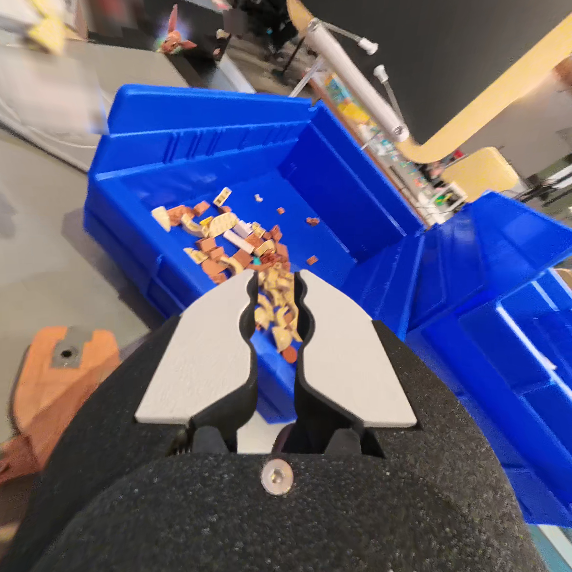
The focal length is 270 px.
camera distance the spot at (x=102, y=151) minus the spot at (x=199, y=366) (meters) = 0.074
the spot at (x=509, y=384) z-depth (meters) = 0.185
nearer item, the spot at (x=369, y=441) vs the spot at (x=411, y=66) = spot at (x=369, y=441)
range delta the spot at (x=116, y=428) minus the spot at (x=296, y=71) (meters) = -3.687
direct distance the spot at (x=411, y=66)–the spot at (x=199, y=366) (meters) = 0.494
